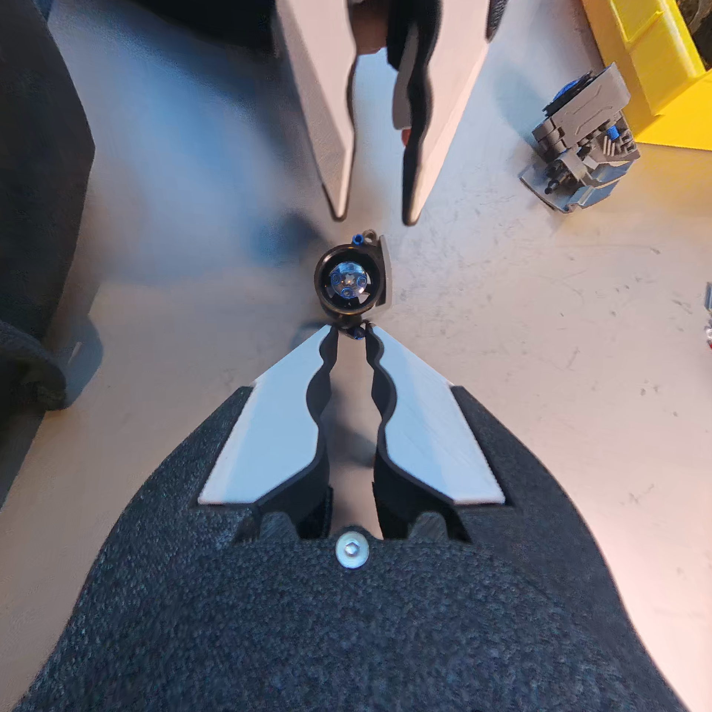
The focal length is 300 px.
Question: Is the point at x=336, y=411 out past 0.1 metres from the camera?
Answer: yes

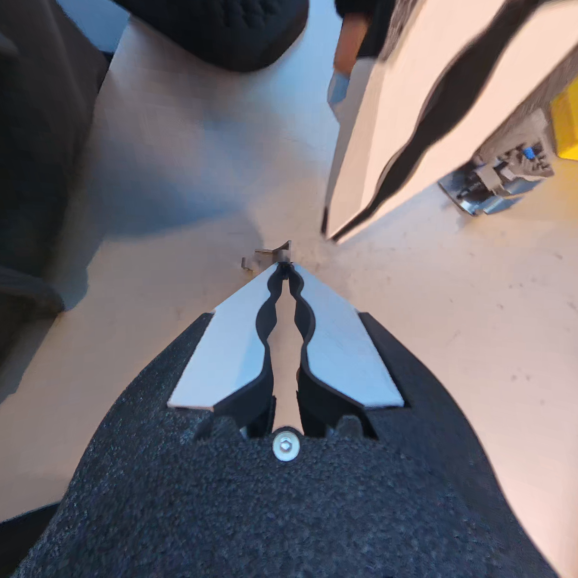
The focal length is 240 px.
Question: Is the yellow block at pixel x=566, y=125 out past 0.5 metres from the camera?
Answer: no

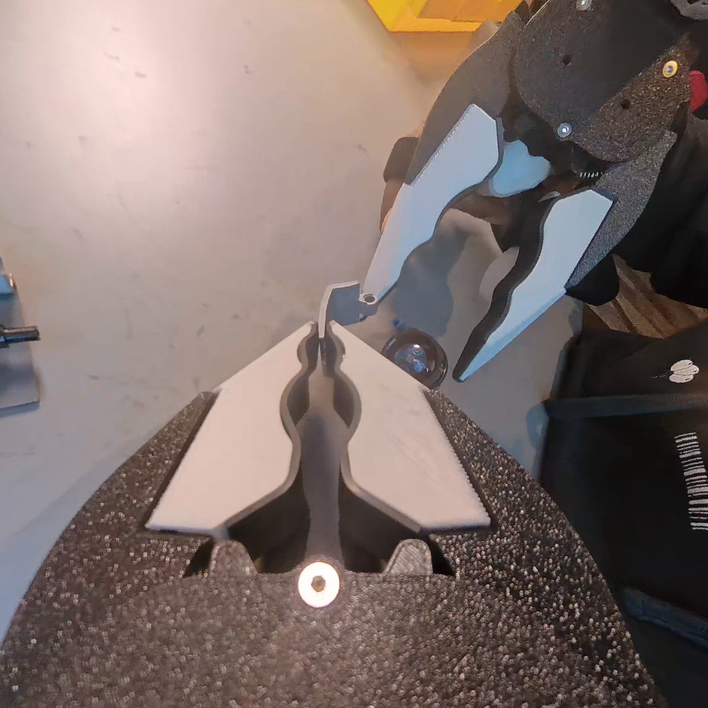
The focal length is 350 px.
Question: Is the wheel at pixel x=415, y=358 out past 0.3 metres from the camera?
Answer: no

